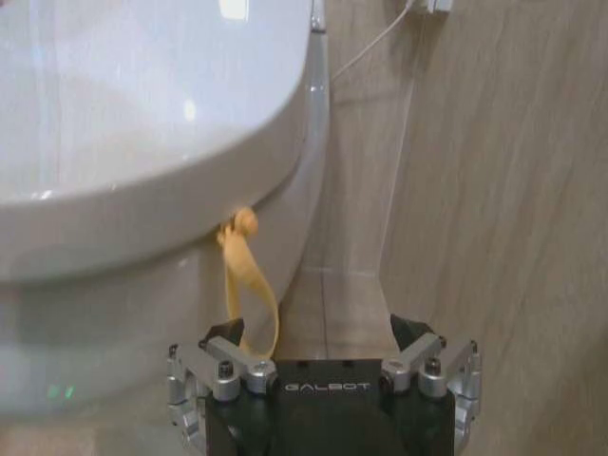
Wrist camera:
depth at the spot at pixel 351,207: 869 mm
the spot at pixel 506,275 depth from viewpoint: 443 mm
the spot at pixel 510,64 z-depth: 479 mm
range delta the spot at pixel 462,214 minus the spot at pixel 518,108: 122 mm
